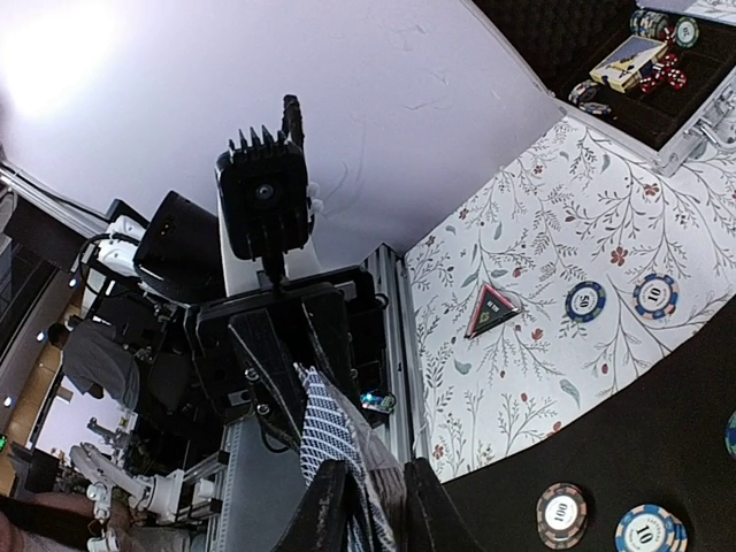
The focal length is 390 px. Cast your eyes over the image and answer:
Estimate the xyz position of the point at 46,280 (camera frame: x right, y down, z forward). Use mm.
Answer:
(-4903, 85, 4532)

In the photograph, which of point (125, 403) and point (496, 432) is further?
point (125, 403)

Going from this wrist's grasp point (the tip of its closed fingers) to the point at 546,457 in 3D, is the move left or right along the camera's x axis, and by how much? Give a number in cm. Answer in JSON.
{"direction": "right", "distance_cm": 13.7}

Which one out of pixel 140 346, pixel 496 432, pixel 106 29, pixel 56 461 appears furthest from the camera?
pixel 140 346

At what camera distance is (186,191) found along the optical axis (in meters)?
0.579

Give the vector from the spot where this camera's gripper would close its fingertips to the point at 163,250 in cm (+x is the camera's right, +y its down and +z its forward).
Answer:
(-13.0, -6.7, 12.8)

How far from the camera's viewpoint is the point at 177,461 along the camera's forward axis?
282.5cm

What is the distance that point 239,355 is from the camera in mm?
169

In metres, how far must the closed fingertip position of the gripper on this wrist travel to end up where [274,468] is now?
0.580

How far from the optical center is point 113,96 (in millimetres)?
457

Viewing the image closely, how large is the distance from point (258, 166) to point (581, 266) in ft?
1.005

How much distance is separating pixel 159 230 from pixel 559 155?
16.74 inches

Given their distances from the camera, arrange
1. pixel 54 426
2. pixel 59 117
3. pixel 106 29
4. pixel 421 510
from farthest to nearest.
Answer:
pixel 54 426 → pixel 59 117 → pixel 106 29 → pixel 421 510

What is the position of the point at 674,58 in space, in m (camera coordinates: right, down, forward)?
(0.337, -0.240, 0.296)

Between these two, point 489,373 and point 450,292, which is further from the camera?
point 450,292

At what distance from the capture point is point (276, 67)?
461mm

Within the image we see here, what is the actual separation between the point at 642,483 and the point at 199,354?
0.286 meters

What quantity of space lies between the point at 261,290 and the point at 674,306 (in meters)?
0.290

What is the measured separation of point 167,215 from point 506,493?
32.3 cm

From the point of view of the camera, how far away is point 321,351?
0.158 m

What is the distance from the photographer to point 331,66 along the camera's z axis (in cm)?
46.5

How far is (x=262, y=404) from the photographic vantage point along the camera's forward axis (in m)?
0.175

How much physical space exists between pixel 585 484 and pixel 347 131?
504 millimetres

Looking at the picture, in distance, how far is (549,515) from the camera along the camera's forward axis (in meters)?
0.228

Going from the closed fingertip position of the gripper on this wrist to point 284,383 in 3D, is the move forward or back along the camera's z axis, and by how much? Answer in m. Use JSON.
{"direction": "forward", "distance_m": 0.049}

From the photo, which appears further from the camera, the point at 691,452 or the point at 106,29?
the point at 106,29

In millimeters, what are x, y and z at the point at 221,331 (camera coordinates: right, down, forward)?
(-70, 27, 173)
